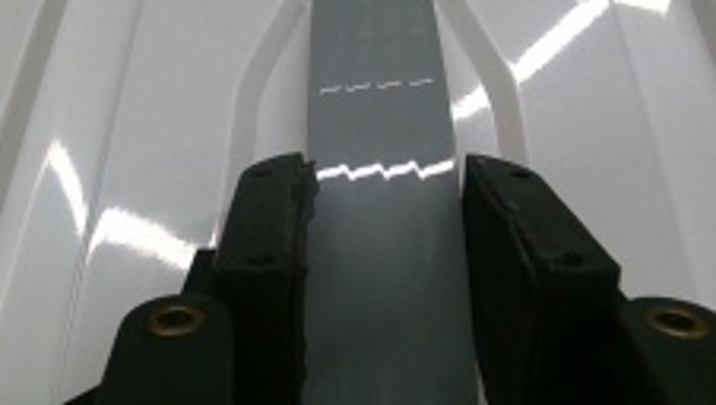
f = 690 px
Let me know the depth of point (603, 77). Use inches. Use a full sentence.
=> The distance between the lens and point (603, 77) is 7.3 inches.
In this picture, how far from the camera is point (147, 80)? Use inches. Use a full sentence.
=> The image puts point (147, 80) at a depth of 7.2 inches.
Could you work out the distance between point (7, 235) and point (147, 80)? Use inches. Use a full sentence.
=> In the real scene, point (7, 235) and point (147, 80) are separated by 2.1 inches, point to point.
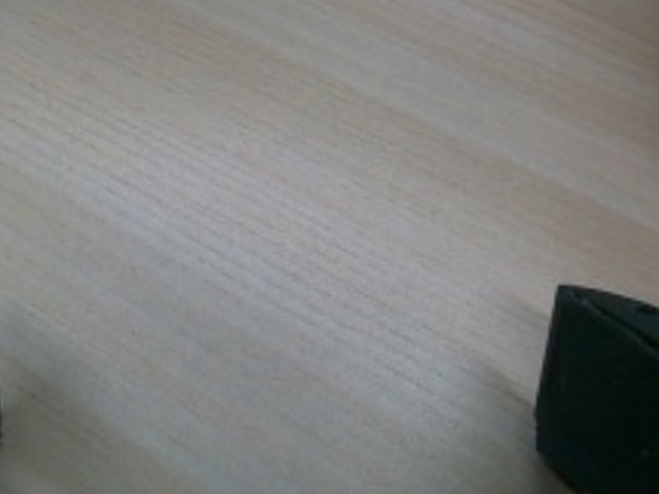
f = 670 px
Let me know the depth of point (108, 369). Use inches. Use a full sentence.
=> The distance between the lens and point (108, 369) is 4.1 inches.
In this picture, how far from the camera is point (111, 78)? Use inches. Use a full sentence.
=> The image puts point (111, 78) at a depth of 5.3 inches.
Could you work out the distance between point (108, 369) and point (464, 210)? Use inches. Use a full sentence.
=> In the real scene, point (108, 369) and point (464, 210) are separated by 2.8 inches, point to point.
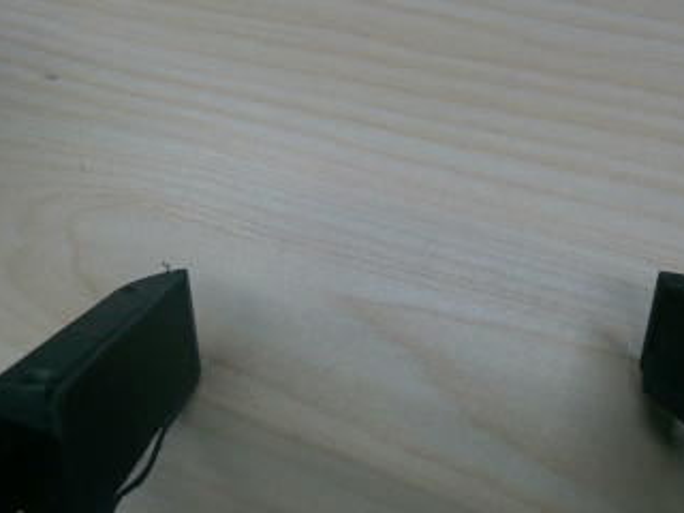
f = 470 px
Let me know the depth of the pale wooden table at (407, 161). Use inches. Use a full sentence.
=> The distance between the lens and the pale wooden table at (407, 161) is 4.8 inches.
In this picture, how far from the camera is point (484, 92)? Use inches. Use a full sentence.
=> The image puts point (484, 92) at a depth of 5.2 inches.
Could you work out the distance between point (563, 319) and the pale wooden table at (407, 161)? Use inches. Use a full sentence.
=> In the real scene, point (563, 319) and the pale wooden table at (407, 161) are separated by 2.2 inches, point to point.
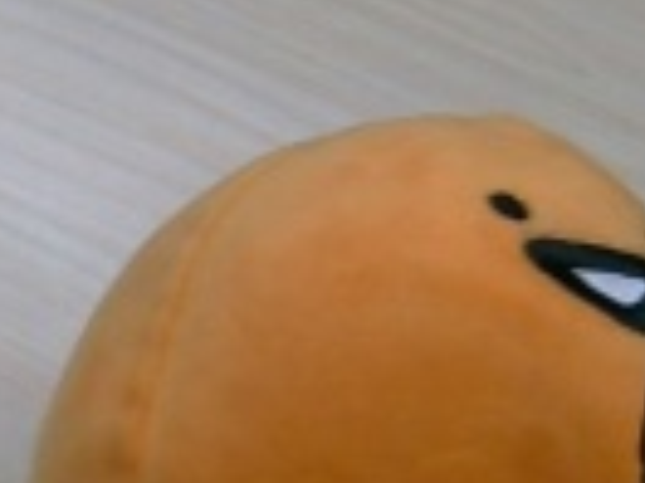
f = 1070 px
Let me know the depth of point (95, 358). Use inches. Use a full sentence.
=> The distance between the lens and point (95, 358) is 6.4 inches.
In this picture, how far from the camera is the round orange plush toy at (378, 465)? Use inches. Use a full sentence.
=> The image puts the round orange plush toy at (378, 465) at a depth of 5.4 inches.
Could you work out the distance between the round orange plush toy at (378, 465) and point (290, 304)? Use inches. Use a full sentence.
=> In the real scene, the round orange plush toy at (378, 465) and point (290, 304) are separated by 1.0 inches, point to point.
